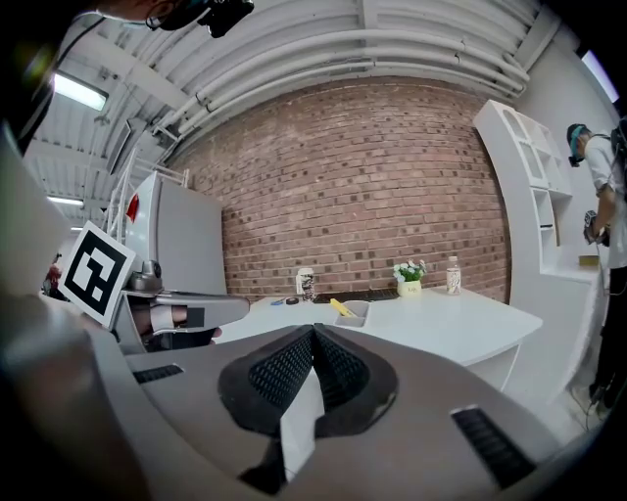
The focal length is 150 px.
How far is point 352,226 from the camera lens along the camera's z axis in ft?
2.78

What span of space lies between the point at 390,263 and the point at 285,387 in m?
0.86

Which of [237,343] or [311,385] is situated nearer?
[237,343]

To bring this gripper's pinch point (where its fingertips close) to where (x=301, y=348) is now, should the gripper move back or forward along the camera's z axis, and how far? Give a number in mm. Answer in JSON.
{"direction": "back", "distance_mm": 20}

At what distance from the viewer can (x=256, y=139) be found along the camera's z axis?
1.01 metres

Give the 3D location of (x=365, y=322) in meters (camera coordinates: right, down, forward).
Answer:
(0.141, 0.193, 0.369)

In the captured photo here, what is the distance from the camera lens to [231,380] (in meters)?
0.04

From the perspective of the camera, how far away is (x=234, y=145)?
106.9cm

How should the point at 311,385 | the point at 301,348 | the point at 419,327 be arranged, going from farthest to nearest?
the point at 419,327 → the point at 311,385 → the point at 301,348

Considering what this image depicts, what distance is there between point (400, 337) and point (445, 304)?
30.1cm

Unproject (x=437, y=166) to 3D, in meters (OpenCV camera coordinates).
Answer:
(0.790, -0.544, 0.708)

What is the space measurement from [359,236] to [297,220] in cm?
39.3

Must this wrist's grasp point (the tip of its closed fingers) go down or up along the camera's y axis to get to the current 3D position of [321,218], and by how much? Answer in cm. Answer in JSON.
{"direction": "up", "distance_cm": 25.4}

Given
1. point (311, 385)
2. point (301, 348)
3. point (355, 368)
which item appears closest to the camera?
point (355, 368)

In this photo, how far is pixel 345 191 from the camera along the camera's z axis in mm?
853

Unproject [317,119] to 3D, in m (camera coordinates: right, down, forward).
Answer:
(0.028, -0.985, 0.890)

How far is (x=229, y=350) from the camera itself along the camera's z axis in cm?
6.3

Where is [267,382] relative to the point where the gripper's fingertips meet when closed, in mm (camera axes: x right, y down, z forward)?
(-16, 12, -48)

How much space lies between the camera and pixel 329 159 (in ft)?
2.87

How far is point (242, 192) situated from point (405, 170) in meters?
1.14

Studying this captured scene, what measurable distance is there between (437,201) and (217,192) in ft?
5.36

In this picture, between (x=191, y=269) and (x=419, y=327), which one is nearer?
(x=419, y=327)

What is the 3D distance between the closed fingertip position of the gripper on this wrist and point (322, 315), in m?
0.54

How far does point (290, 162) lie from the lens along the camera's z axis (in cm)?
93.8

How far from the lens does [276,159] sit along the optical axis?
3.161ft

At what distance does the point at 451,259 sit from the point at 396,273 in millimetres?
270

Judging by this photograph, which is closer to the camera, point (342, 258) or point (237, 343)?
point (237, 343)
